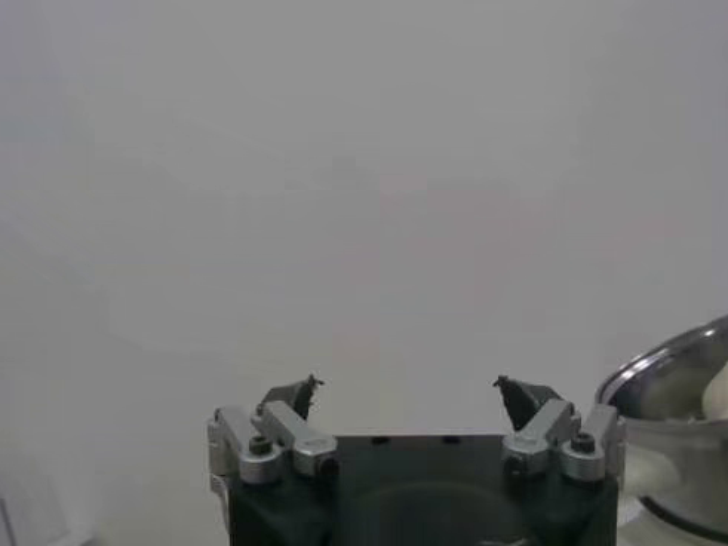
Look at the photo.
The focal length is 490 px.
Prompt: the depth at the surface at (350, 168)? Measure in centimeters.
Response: Close to 67.1 cm.

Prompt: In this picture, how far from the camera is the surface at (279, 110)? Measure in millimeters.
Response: That's 675 mm.

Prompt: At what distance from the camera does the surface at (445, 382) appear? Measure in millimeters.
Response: The depth is 663 mm.

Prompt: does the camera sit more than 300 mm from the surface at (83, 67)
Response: yes

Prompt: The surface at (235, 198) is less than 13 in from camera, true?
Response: no

